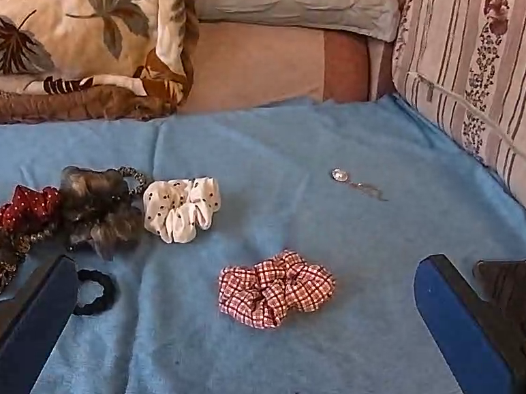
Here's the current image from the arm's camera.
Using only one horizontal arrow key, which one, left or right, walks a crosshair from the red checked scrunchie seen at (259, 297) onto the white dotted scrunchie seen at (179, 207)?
Left
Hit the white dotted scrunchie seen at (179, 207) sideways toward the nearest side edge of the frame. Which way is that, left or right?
Left
